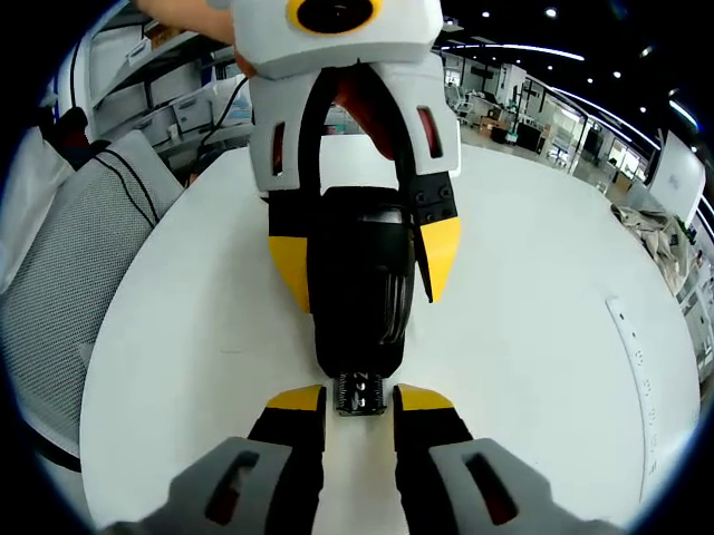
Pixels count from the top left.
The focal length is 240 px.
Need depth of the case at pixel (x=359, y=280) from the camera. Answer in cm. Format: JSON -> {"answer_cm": 8.9}
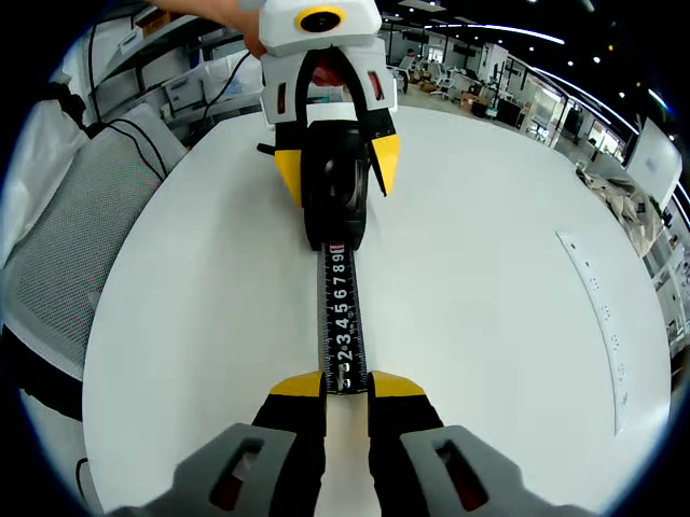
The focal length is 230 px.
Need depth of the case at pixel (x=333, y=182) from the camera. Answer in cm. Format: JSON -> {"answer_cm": 13.3}
